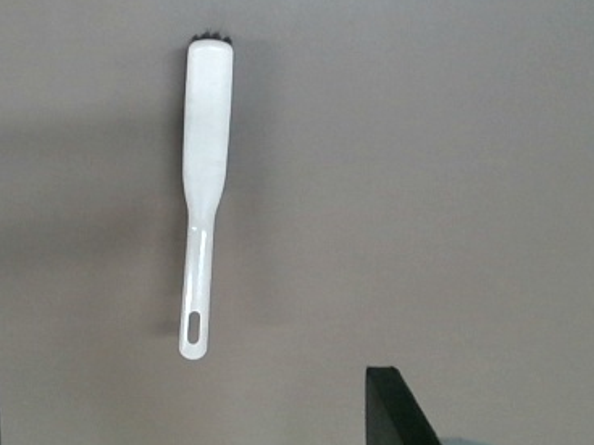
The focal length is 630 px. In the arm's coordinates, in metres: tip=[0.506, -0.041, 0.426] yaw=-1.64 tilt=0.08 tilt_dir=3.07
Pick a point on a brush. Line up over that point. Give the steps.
Brush: pixel (207, 134)
Going straight down, the gripper lands at: (206, 134)
Error right in the image ≈ 0.001 m
Error up in the image ≈ 0.000 m
Image right, in the arm's axes = (cos(yaw), sin(yaw)) = (cos(-1.64), sin(-1.64)) = (-0.069, -0.998)
Image up, in the arm's axes = (-sin(yaw), cos(yaw)) = (0.998, -0.069)
Move = error right · image right + error up · image up = 0.001 · (-0.069, -0.998) + 0.000 · (0.998, -0.069) = (0.000, -0.001) m
Goal = tip + move = (0.506, -0.041) + (0.000, -0.001) = (0.506, -0.042) m
Distance to move = √(0.000² + (-0.001)²) = 0.001 m
Lined up before moving (within 0.02 m)? 0.001 < 0.02, so yes
